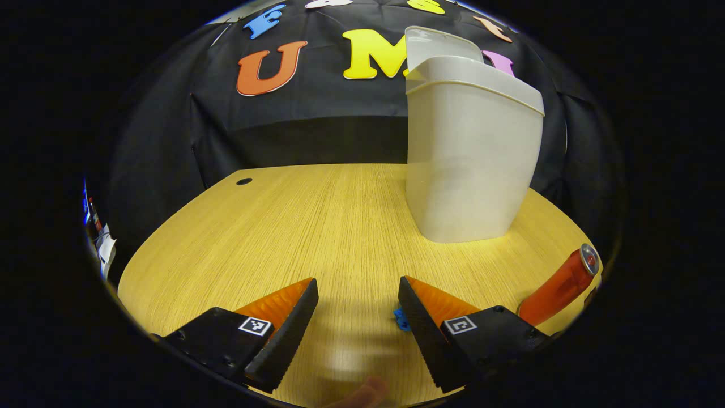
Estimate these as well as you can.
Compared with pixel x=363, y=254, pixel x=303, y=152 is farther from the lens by 0.337 m.
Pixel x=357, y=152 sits 0.545 m from the camera.
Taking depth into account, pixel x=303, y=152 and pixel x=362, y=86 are 0.310 m apart.
